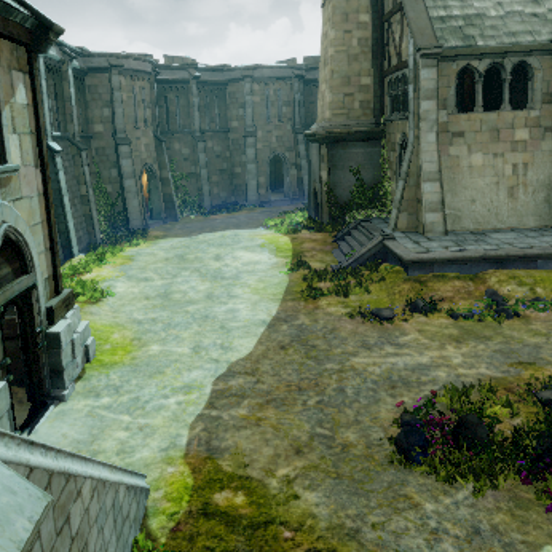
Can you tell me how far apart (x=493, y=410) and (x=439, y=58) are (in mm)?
13799

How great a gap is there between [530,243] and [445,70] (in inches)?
269

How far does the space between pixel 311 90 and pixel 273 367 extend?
32918 mm

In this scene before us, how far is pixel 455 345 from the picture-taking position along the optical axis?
1282 cm

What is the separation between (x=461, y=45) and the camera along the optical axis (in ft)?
60.5

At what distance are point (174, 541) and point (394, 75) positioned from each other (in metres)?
20.2

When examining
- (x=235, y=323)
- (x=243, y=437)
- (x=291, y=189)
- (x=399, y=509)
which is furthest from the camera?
(x=291, y=189)

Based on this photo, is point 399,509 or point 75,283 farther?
point 75,283

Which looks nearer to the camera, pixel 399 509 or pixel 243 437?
pixel 399 509

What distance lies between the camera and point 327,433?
9360 mm

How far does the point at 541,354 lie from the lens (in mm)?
12219

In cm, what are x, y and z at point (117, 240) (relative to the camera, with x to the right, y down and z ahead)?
(-868, -202, 2690)

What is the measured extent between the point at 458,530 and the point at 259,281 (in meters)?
12.0

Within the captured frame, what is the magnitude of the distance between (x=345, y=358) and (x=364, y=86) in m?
16.1

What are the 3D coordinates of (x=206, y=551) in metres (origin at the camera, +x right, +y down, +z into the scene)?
(-0.93, 3.46, 6.86)

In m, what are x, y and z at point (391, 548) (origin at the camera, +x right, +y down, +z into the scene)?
(1.40, 3.35, 6.95)

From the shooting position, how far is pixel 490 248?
1716cm

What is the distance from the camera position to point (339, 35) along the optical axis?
23.3 metres

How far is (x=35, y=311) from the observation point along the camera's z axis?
31.9 ft

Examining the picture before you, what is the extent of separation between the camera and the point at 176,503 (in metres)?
7.68

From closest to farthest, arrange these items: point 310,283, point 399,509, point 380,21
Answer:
1. point 399,509
2. point 310,283
3. point 380,21

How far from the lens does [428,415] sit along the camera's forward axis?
981 cm

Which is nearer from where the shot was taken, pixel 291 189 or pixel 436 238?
pixel 436 238
